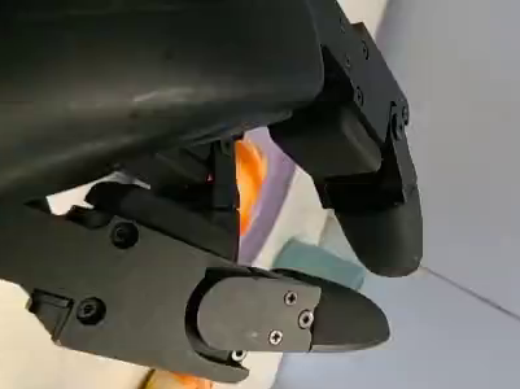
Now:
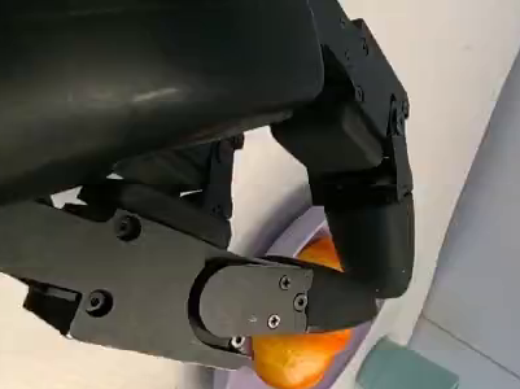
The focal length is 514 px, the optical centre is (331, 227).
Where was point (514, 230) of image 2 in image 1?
[410, 127]
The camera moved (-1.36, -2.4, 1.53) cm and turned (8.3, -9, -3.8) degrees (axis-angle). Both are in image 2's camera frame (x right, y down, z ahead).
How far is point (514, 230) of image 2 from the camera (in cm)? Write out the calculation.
Same point in image 1: (410, 127)
Lens distortion: small
With the camera's turn undone = (410, 127) rotated by (-8.3, 9, 3.8) degrees = (498, 209)
Parallax in y = 209 − 230 = -21 px
Pixels from centre = 209 − 227 = -18 px
Depth = (focal length × move down − pixels from centre × move ahead) ÷ parallax = (514 × (-2.4) − (-18) × 1.53) ÷ (-21) = (-1233.6 − (-27.54)) ÷ (-21) = -1206.06 ÷ (-21) = 57.4 cm
